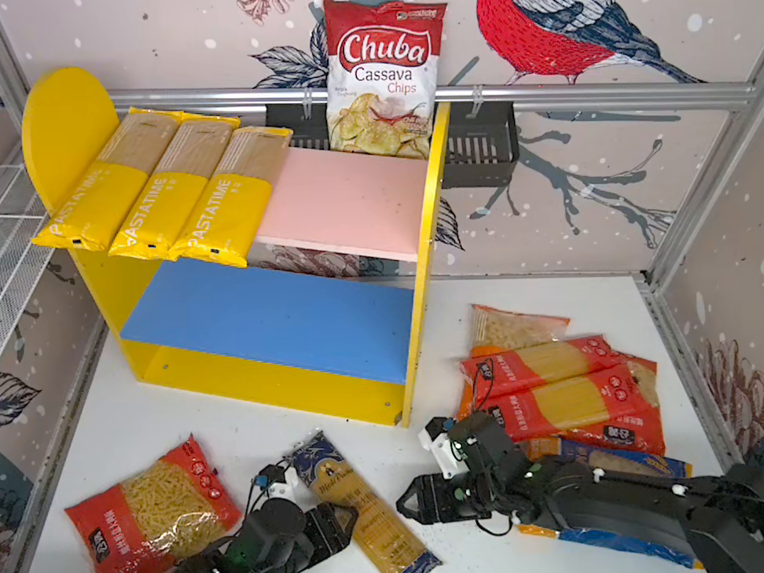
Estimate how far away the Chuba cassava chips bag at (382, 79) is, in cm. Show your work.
Edge pixels: (326, 77), (437, 81)
Physical size ≈ 17.0 cm
Apparent size = √((437 - 326)² + (81 - 77)²) = 111 px
Focal length ≈ 570 px
Distance from the camera = focal length · physical size / apparent size = 570 · 17.0 / 111 = 87.3 cm
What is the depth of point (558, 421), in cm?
95.0
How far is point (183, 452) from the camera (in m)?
0.927
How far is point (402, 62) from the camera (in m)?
0.859
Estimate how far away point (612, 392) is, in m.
0.973
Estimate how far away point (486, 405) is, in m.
0.973
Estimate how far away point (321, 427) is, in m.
0.998
